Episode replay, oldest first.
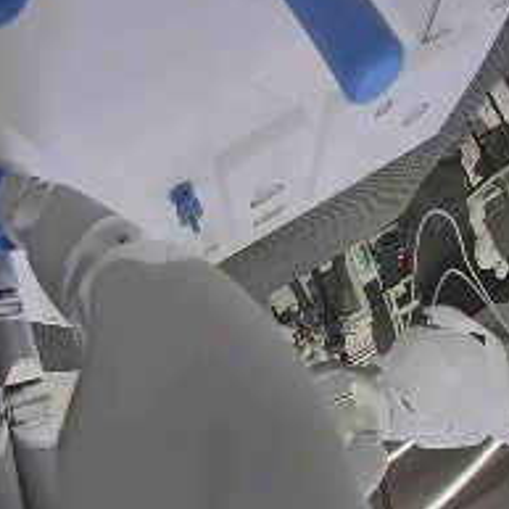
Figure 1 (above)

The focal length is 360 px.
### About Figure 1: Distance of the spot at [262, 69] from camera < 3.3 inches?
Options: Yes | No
No

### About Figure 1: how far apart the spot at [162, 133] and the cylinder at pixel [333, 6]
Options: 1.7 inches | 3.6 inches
3.6 inches

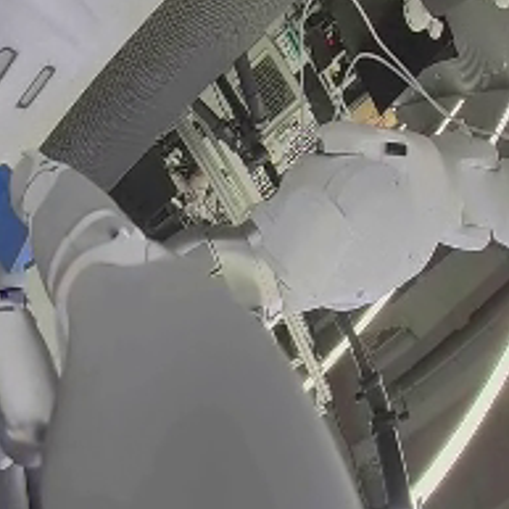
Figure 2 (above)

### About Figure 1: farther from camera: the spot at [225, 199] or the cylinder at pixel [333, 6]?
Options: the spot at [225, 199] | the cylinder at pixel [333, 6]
the spot at [225, 199]

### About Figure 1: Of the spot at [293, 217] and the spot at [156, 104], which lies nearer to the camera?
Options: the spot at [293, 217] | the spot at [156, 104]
the spot at [156, 104]

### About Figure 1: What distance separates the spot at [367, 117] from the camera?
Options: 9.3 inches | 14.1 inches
9.3 inches

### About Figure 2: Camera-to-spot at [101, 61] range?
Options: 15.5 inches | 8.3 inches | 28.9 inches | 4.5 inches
8.3 inches

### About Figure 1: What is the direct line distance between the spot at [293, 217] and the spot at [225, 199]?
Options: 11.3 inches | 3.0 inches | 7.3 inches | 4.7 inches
4.7 inches

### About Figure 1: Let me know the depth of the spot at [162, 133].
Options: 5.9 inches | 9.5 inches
5.9 inches

